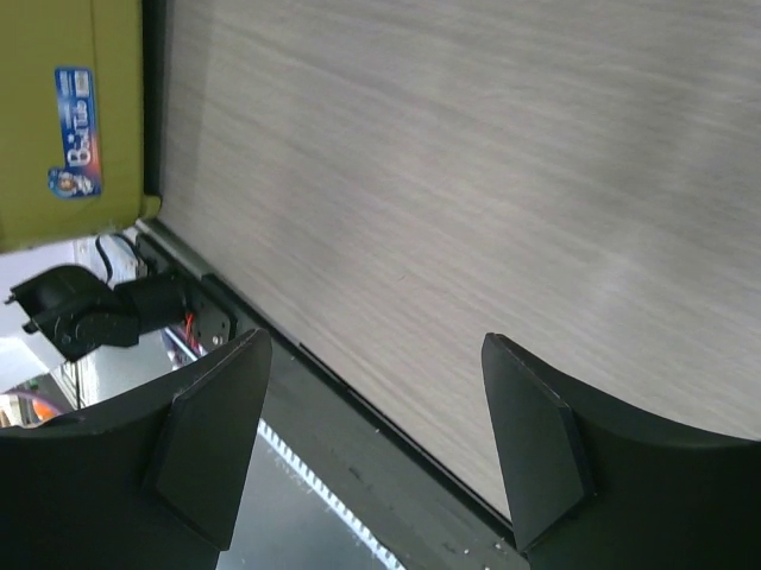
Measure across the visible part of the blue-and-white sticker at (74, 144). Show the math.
Physical size ≈ 11.6 cm
Opposite edges: (74, 67), (74, 197)
Size in the image = 197 - 67 = 130 px
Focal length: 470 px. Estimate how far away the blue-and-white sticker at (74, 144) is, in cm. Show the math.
Distance from the camera = focal length · physical size / size in the image = 470 · 11.6 / 130 = 41.9 cm
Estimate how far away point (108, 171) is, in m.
0.448
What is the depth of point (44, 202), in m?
0.419
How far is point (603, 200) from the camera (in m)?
0.235
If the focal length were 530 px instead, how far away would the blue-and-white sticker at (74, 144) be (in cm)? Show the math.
Distance from the camera = focal length · physical size / size in the image = 530 · 11.6 / 130 = 47.3 cm
